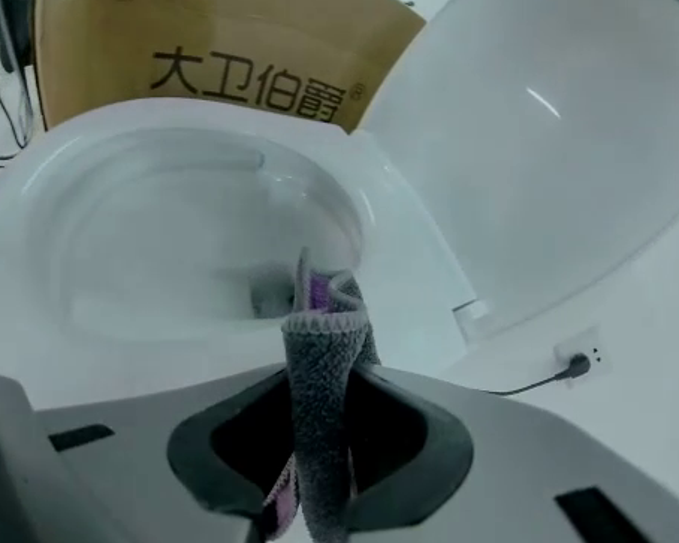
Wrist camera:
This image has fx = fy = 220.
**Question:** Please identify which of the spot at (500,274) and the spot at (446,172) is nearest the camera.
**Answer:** the spot at (500,274)

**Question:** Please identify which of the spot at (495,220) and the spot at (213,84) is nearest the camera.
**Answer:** the spot at (495,220)

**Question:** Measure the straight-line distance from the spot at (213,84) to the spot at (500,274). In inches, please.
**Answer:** around 18.7 inches

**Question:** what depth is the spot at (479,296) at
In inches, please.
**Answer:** around 7.3 inches

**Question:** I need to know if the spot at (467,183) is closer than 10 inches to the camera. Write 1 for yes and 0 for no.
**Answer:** 1

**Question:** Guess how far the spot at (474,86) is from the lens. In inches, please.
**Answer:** around 7.1 inches

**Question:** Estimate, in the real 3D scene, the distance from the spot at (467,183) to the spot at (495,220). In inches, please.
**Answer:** around 1.9 inches

